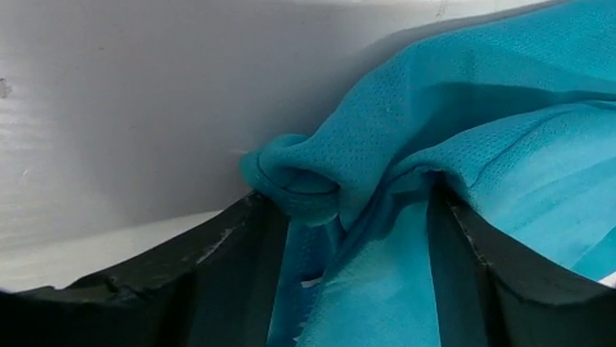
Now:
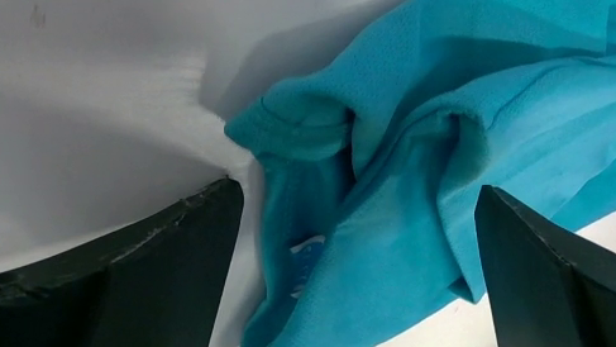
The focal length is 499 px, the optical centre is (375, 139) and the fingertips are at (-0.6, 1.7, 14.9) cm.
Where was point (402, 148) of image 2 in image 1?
[384, 206]
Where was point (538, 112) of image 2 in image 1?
[536, 163]
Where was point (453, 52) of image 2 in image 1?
[452, 98]
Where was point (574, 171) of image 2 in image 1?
[596, 218]
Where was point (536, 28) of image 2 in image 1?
[543, 73]
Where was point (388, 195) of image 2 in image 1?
[378, 252]
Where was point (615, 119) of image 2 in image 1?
out of view
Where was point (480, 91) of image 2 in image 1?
[461, 147]
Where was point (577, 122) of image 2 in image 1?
[592, 170]
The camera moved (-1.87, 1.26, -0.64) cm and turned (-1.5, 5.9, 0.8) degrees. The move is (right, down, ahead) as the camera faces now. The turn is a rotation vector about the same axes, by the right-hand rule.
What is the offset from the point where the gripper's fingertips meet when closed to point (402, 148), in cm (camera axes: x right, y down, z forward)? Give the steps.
In image 1: (384, 206)
Lens distortion: small
Corrected for the turn = (384, 206) rotated by (1.5, -5.9, -0.8) degrees = (333, 193)
Disparity in x = 333 − 402 = -69 px
Pixels from centre = 333 − 375 = -42 px
Depth = (focal length × move right − pixels from centre × move ahead) / disparity = (499 × (-1.87) − (-42) × (-0.64)) / (-69) = (-933.13 − 26.88) / (-69) = -960.01 / (-69) = 13.9 cm
Right of the camera = (x − centre x) × depth / focal length = (402 − 375) × 13.9 / 499 = 0.8 cm
Down from the camera = (y − centre y) × depth / focal length = (148 − 139) × 13.9 / 499 = 0.3 cm
From the fingertips = (right, down, depth) − fingertips = (0.8, 0.3, 13.9) − (-0.6, 1.7, 14.9) = (1.4, -1.4, -1.0) cm
Between the fingers? maybe
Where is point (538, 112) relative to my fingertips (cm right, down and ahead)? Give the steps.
In image 1: (536, 163)
Lens distortion: small
Corrected for the turn = (536, 163) rotated by (1.5, -5.9, -0.8) degrees = (481, 148)
Disparity in x = 481 − 538 = -57 px
Pixels from centre = 481 − 375 = 106 px
Depth = (focal length × move right − pixels from centre × move ahead) / disparity = (499 × (-1.87) − 106 × (-0.64)) / (-57) = (-933.13 − (-67.84)) / (-57) = -865.29 / (-57) = 15.2 cm
Right of the camera = (x − centre x) × depth / focal length = (538 − 375) × 15.2 / 499 = 5.0 cm
Down from the camera = (y − centre y) × depth / focal length = (112 − 139) × 15.2 / 499 = -0.8 cm
From the fingertips = (right, down, depth) − fingertips = (5.0, -0.8, 15.2) − (-0.6, 1.7, 14.9) = (5.6, -2.5, 0.3) cm
Between the fingers? no
